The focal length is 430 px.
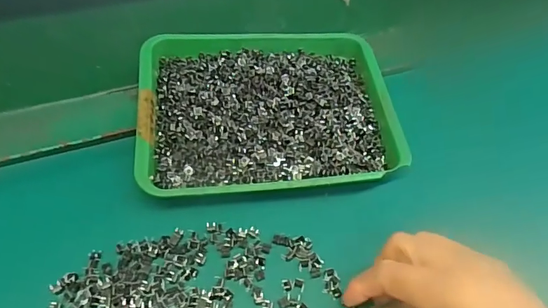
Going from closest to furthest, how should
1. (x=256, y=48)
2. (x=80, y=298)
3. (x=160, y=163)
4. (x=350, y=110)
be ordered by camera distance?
(x=80, y=298) → (x=160, y=163) → (x=350, y=110) → (x=256, y=48)

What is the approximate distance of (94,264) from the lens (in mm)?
293

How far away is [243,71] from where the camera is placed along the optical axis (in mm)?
380

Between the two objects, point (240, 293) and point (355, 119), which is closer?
point (240, 293)

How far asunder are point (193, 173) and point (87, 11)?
26.9 cm

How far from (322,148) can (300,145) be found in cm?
1.9

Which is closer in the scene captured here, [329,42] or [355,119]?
[355,119]

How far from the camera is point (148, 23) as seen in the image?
0.468m

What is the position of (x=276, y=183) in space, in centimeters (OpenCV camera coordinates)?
(0.2, 2.3, 32.4)

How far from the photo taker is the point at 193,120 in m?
0.350

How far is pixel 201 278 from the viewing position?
0.956ft

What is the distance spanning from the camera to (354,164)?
0.348 metres

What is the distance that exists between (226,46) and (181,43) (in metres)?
0.042

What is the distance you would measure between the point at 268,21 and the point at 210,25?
0.211 feet

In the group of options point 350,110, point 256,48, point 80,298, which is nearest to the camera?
point 80,298

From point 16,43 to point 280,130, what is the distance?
0.929 feet

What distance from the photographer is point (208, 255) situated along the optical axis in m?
0.303

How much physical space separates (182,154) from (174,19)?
0.679ft

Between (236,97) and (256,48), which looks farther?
(256,48)

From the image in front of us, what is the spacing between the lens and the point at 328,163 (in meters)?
0.344

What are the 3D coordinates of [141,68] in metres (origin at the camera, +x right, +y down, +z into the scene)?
(-0.114, -0.074, 0.369)

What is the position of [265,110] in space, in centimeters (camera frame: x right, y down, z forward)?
(-0.7, -3.7, 36.4)

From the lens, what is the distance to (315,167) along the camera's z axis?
0.339m
